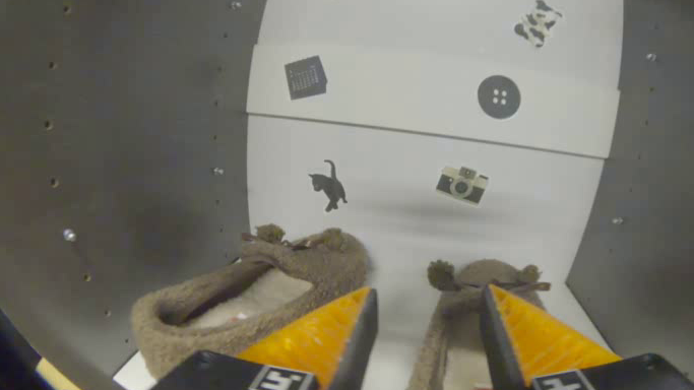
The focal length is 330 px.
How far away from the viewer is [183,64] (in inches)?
7.91

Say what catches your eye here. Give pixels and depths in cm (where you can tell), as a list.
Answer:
- cat [328,185]: 30.4 cm
- white bottom shelf [390,383]: 18.9 cm
- shoe cabinet [106,129]
- button [499,96]: 24.0 cm

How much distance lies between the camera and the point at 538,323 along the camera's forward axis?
0.341 feet

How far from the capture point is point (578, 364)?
7.2 cm

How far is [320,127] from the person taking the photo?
290 millimetres

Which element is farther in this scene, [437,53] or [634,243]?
[437,53]

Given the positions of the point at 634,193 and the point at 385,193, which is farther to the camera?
the point at 385,193

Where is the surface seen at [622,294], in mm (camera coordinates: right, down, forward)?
(201, 95, 179)

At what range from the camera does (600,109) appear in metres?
0.217

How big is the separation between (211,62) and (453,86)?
0.200 m

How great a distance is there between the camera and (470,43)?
0.774 feet

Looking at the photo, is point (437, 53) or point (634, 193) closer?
point (634, 193)

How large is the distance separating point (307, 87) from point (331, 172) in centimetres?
8.9

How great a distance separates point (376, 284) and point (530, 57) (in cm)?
27.9

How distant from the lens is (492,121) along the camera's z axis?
0.248m

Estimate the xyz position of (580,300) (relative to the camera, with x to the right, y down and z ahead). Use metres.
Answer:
(0.210, 0.121, 0.243)

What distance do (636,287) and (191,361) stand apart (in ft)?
0.870

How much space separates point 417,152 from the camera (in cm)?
27.3
